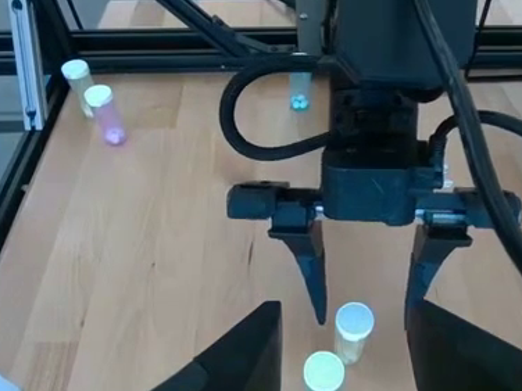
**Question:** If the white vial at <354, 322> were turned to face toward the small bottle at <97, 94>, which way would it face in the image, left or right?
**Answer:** left

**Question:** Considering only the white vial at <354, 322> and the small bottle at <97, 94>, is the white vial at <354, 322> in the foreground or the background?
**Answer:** the foreground

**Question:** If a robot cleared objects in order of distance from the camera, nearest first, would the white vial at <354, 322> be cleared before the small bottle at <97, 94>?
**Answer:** yes

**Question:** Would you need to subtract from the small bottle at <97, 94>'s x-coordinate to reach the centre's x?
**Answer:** no

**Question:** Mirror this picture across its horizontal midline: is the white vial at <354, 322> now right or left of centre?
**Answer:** right

